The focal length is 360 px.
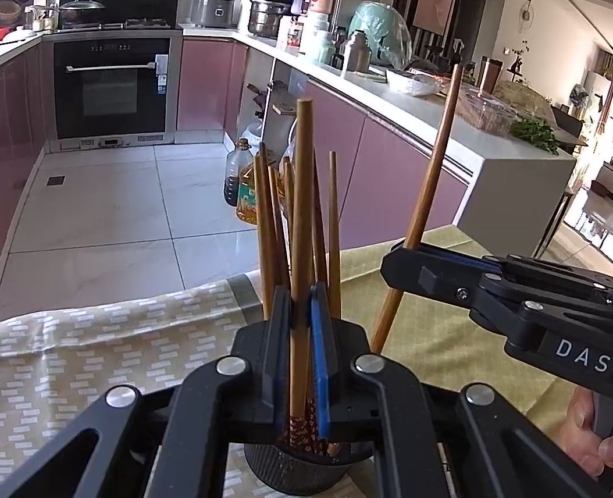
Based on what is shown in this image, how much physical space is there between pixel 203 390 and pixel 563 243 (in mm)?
3982

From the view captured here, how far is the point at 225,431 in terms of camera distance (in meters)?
0.069

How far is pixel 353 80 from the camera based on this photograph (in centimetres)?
104.6

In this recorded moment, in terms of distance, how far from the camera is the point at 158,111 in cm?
205.9

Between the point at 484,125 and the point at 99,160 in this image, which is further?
the point at 99,160

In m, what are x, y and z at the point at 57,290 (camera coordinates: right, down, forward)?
(-0.950, 0.192, 1.131)

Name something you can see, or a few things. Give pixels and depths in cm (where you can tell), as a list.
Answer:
- black mesh cup [295, 470]
- patterned tablecloth [63, 351]: 24.7 cm
- tiled kitchen floor [109, 211]: 157.4 cm

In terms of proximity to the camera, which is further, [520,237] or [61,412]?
[520,237]

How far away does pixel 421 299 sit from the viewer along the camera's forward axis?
41.3 centimetres

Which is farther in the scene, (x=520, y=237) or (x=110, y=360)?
(x=520, y=237)

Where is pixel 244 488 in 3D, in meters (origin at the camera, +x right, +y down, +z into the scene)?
(-0.043, 0.177, 0.215)

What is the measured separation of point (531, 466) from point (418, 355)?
1.006ft

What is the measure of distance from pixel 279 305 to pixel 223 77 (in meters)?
2.357

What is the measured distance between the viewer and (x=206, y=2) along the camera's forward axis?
73.28 inches

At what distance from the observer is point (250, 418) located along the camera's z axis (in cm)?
7.2

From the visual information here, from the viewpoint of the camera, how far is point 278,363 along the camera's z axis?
8.6 cm

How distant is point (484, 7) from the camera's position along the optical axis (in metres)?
3.294

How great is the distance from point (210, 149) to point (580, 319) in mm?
2422
